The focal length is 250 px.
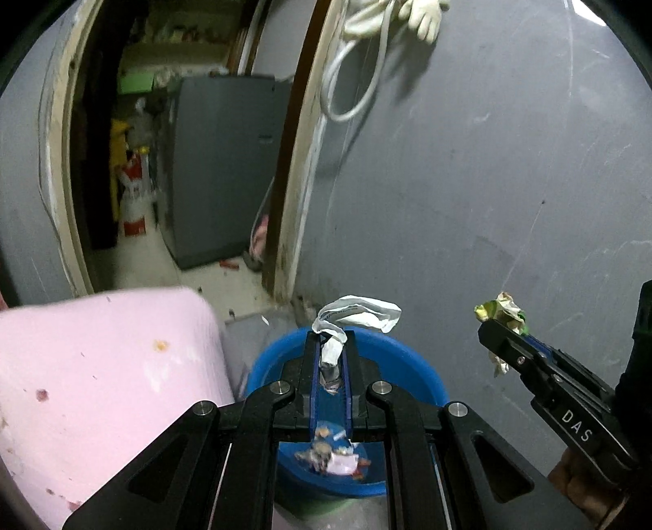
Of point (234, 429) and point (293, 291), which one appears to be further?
point (293, 291)

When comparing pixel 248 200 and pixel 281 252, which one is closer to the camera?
pixel 281 252

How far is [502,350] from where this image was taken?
118mm

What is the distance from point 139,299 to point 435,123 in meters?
0.665

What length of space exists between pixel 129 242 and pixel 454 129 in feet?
5.128

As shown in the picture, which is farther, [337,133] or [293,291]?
[293,291]

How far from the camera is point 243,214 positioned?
41.86 inches

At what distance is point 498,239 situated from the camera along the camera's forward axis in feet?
1.465

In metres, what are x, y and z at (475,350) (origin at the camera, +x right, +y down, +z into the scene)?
(0.374, 0.191, 0.530)

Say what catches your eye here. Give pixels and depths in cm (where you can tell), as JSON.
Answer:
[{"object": "blue bucket", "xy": [412, 367], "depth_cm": 35.5}, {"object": "pink cushion", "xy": [102, 387]}, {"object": "white crumpled wrapper", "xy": [359, 316], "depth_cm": 11.1}]

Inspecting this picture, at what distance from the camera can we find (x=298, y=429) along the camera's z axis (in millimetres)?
63

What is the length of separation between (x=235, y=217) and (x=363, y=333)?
877mm

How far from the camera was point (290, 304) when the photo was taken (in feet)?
3.293

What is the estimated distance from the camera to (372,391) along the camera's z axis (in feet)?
0.244

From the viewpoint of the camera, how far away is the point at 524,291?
416 millimetres

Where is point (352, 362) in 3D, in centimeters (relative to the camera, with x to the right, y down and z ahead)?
(0.9, 3.3, 9.0)

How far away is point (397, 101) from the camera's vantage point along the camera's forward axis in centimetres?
54.0

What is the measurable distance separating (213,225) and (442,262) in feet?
2.957
